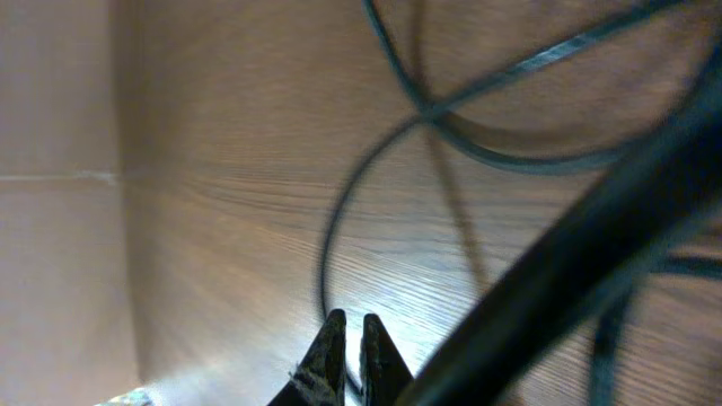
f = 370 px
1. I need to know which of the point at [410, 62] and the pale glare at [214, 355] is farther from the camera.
The pale glare at [214, 355] is the farther one.
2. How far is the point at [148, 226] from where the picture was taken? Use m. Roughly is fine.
That's 0.54m.
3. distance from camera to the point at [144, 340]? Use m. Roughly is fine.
I'd estimate 0.63m.
